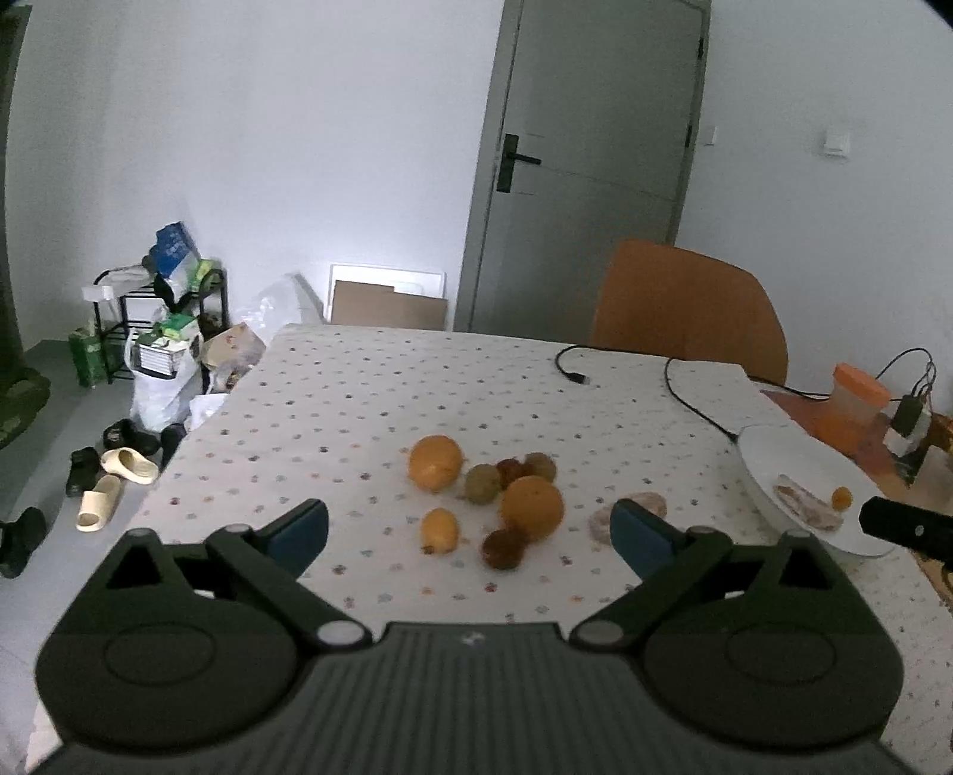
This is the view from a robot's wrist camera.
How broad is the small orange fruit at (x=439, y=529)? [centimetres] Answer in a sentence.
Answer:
The breadth of the small orange fruit at (x=439, y=529) is about 2.4 centimeters.
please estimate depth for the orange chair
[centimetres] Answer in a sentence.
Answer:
The z-distance from the camera to the orange chair is 81.2 centimeters.
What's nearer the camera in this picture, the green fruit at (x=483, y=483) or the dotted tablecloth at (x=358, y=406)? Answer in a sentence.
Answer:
Measured from the camera, the closer of the green fruit at (x=483, y=483) and the dotted tablecloth is the green fruit.
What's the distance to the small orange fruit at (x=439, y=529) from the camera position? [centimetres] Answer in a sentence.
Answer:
In camera coordinates, the small orange fruit at (x=439, y=529) has a depth of 25.8 centimeters.
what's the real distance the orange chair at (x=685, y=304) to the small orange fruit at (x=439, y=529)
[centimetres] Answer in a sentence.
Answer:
Taking depth into account, the orange chair and the small orange fruit at (x=439, y=529) are 76.1 centimeters apart.
